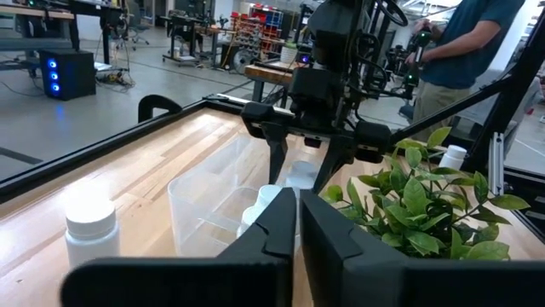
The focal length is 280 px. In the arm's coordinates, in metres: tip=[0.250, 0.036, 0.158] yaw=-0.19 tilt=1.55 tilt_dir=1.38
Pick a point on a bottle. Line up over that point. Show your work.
Bottle: pixel (91, 235)
Spot straight below the gripper: below the picture
Offset right in the picture ≈ -0.144 m
Offset up in the picture ≈ 0.089 m
Picture right, in the arm's axes = (cos(yaw), sin(yaw)) = (cos(-0.19), sin(-0.19)) = (0.982, -0.189)
Picture up, in the arm's axes = (-sin(yaw), cos(yaw)) = (0.189, 0.982)
Move = offset right × picture right + offset up × picture up = -0.144 × (0.982, -0.189) + 0.089 × (0.189, 0.982) = (-0.125, 0.115) m
New position = tip + move = (0.250, 0.036) + (-0.125, 0.115) = (0.125, 0.151) m
Length of the move = √((-0.125)² + 0.115²) = 0.170 m
Already lined up (within 0.02 m)? 0.170 ≥ 0.02, so no
